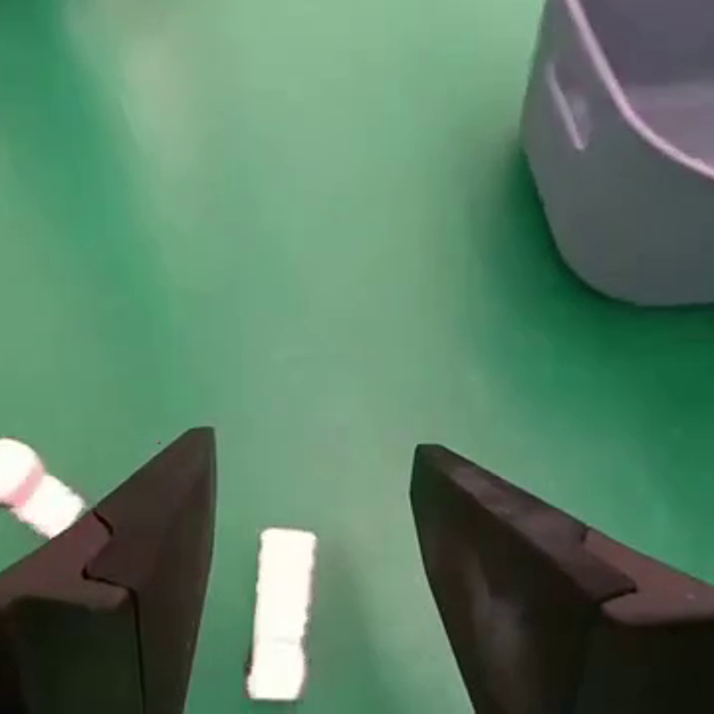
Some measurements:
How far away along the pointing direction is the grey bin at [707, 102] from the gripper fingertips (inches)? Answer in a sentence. The forward distance from the fingertips along the gripper's axis to the grey bin at [707, 102] is 5.5 inches.
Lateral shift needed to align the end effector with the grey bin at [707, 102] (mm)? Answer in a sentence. The sideways correction needed to align the end effector with the grey bin at [707, 102] is 141 millimeters right.
